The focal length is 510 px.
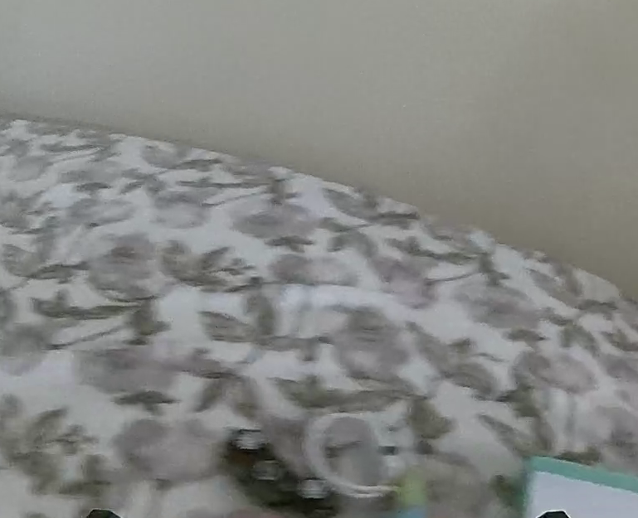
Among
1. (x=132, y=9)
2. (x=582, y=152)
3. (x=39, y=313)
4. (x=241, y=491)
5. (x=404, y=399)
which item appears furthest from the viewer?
(x=132, y=9)

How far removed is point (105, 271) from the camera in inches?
15.18

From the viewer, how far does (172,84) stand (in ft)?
1.78

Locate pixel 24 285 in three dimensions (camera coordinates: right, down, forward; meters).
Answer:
(-0.237, 0.010, 0.365)

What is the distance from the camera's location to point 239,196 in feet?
1.59

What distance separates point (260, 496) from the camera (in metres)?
0.24

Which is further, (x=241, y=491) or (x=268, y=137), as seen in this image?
(x=268, y=137)

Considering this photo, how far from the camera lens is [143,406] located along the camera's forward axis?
0.29 m

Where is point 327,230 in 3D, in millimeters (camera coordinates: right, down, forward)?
(7, -25, 457)

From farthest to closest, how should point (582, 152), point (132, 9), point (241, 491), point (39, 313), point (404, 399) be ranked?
point (132, 9)
point (582, 152)
point (39, 313)
point (404, 399)
point (241, 491)

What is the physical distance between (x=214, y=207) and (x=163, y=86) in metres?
0.19

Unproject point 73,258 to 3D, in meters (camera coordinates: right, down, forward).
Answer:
(-0.205, -0.009, 0.395)

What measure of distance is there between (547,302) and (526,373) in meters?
0.10

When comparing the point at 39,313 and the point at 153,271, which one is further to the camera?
the point at 153,271

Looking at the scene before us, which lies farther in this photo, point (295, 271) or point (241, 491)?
point (295, 271)

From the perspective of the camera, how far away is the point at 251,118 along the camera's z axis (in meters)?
0.54

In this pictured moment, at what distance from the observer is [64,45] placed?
54.9 centimetres

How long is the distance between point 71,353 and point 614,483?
37.3cm

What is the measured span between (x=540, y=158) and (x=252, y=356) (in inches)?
13.33

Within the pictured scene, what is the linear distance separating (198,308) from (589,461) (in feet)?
0.99

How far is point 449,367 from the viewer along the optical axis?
34.5 cm

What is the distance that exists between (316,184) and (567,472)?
355 mm

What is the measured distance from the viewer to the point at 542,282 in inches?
17.54
